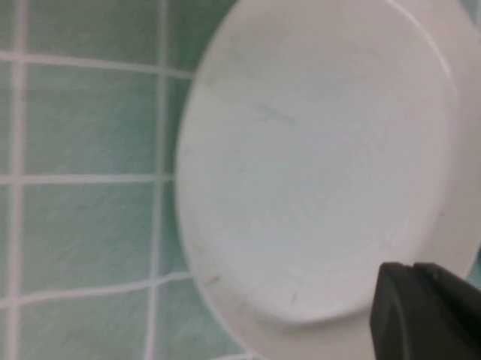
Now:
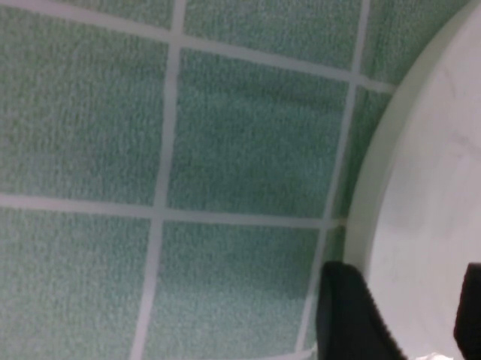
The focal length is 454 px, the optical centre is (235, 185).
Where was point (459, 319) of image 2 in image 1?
moved
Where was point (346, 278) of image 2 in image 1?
on the gripper
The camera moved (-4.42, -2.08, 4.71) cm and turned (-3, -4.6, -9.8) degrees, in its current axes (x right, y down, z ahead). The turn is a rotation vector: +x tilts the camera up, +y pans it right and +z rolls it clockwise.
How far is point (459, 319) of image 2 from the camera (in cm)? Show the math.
Same point in image 1: it moved, so can't triangulate
Estimated depth ≈ 12.3 cm
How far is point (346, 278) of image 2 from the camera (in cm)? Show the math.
Same point in image 1: it moves with the camera, so can't triangulate
Estimated depth ≈ 10.1 cm
